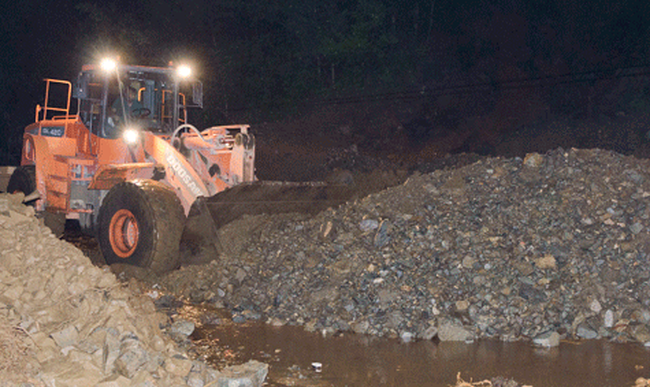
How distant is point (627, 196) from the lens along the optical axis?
9.93m

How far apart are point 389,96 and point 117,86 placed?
23.0m

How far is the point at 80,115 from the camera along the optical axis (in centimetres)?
1214

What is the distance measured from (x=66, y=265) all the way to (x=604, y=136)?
77.0 ft

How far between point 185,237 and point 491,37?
2812 centimetres

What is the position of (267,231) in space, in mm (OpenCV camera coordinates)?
(-857, 573, 10801)

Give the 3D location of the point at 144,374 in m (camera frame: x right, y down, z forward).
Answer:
(-1.35, 1.35, 5.40)

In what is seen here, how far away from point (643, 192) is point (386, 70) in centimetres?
2346

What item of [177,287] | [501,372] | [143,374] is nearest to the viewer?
[143,374]

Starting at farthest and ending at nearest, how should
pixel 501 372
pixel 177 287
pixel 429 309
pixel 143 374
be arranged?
pixel 177 287 → pixel 429 309 → pixel 501 372 → pixel 143 374

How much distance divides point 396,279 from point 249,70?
23235mm

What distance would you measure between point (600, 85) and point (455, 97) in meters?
6.67

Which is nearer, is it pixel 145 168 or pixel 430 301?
pixel 430 301

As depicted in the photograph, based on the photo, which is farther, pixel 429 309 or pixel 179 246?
pixel 179 246

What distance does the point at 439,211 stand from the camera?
10.2 meters

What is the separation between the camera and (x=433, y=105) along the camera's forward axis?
33.6m

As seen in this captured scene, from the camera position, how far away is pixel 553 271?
8.96 meters

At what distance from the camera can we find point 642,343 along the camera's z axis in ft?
25.9

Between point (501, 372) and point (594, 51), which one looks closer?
point (501, 372)

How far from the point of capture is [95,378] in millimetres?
5297

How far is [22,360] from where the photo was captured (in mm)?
5349

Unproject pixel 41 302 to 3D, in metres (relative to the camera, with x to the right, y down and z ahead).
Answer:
(-2.45, 0.95, 6.29)

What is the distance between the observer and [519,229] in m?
9.60
